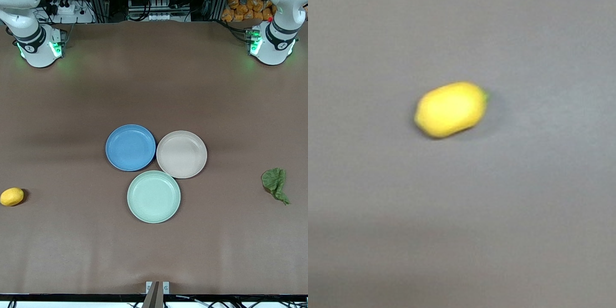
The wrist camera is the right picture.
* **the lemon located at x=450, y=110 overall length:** 9.6 cm
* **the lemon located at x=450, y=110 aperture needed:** 5.8 cm
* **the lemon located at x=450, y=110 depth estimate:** 57.0 cm
